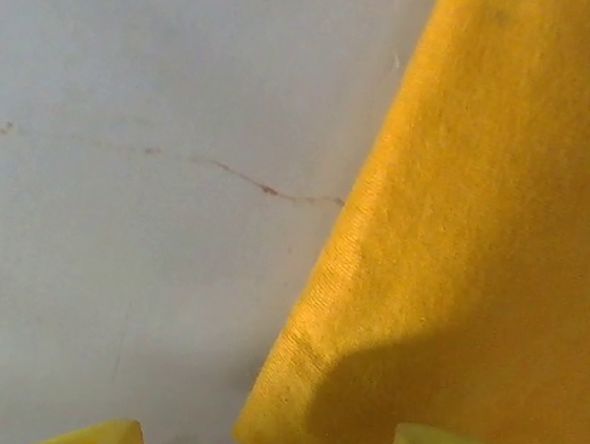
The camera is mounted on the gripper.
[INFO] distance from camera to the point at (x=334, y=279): 10.5 cm
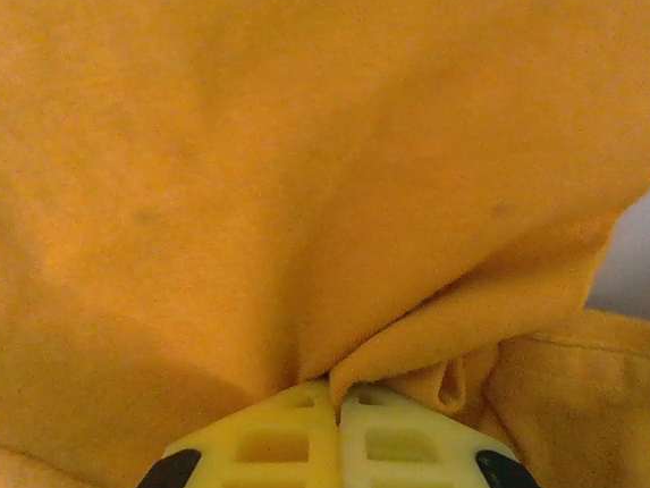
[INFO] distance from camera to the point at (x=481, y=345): 8.4 cm
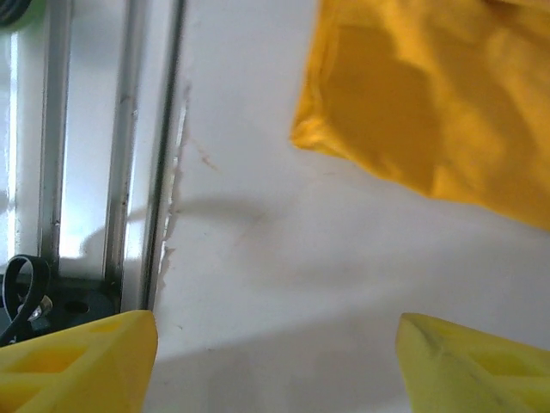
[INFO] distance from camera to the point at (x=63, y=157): 14.9 cm
